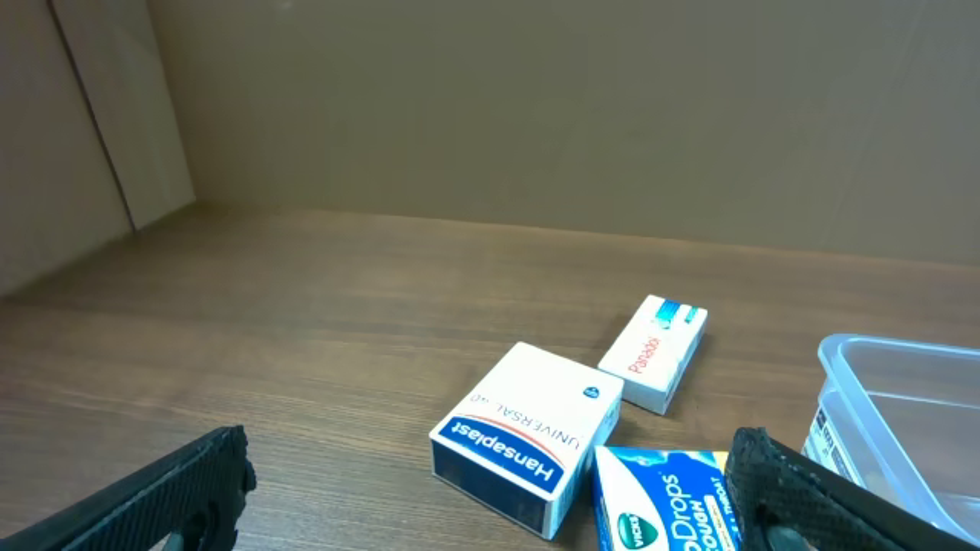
How far does the hand have to reach forward to get level with the container seen at (890, 453)?
=> 6.9cm
What direction, left or right, puts the gripper in line with the container seen at (890, 453)?
=> Right
